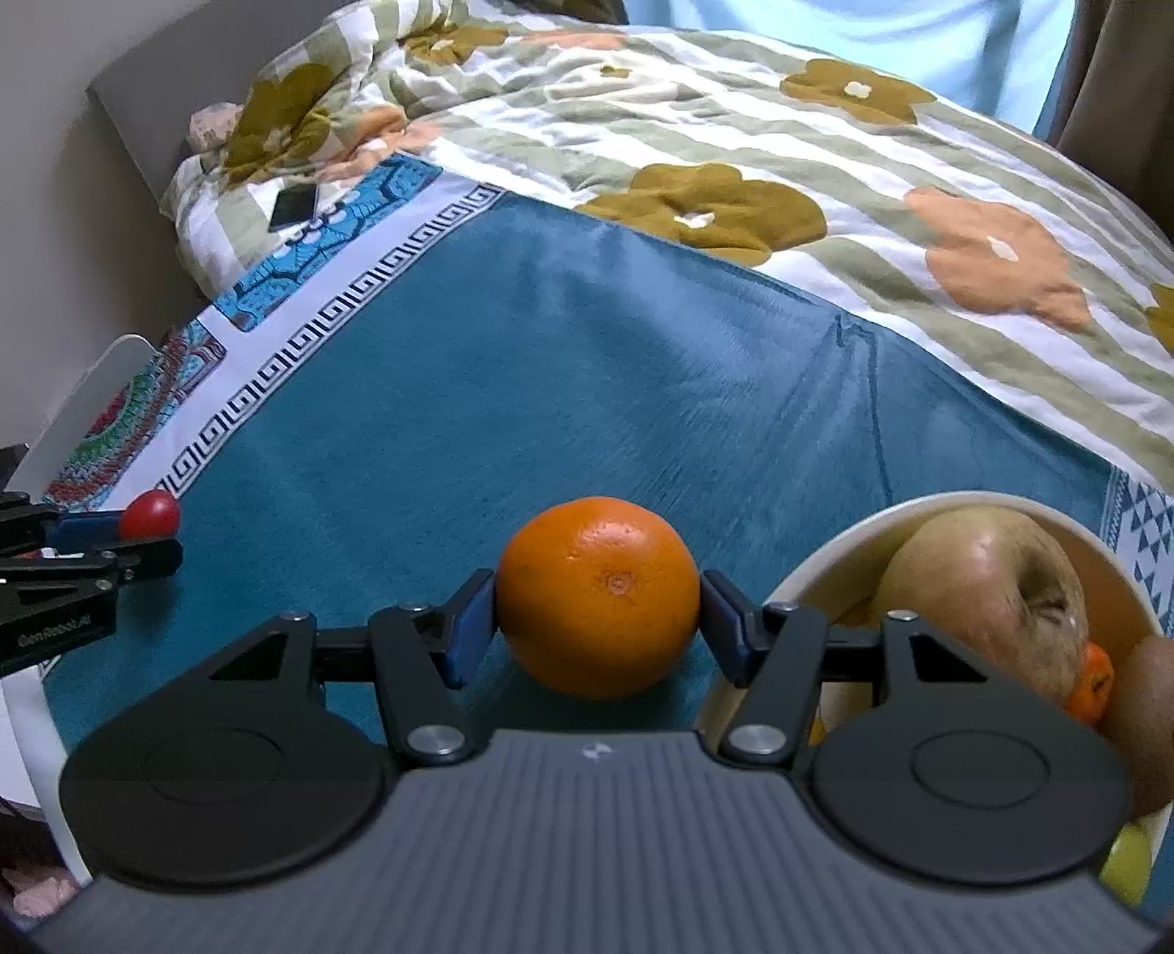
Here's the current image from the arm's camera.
The round orange @ column 596, row 581 — how wide is it in reality in inches? Answer: 1.9 inches
The round orange @ column 596, row 581 is how far from the camera in inches? Answer: 4.7 inches
